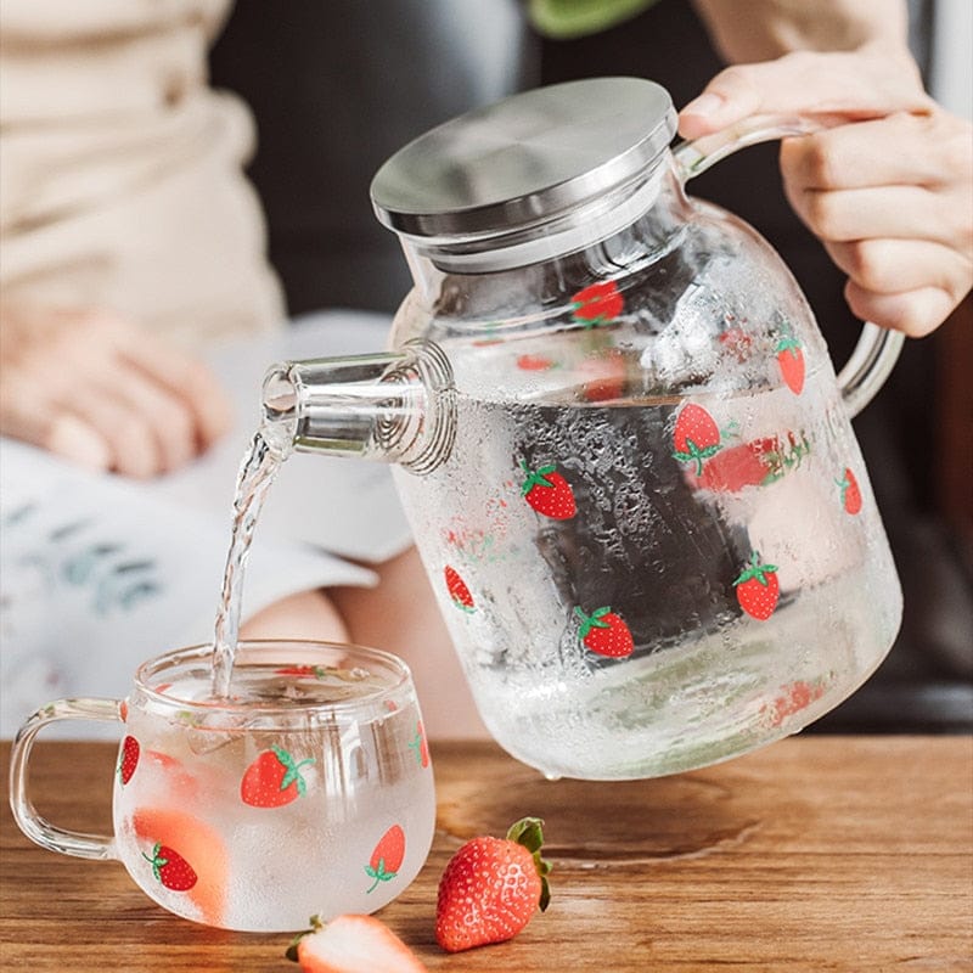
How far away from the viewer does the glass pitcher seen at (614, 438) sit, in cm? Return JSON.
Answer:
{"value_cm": 72.3}
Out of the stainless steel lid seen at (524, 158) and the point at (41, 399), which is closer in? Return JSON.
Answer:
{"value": "stainless steel lid seen at (524, 158)"}
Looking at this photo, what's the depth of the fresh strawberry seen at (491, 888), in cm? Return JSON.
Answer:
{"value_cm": 69.2}
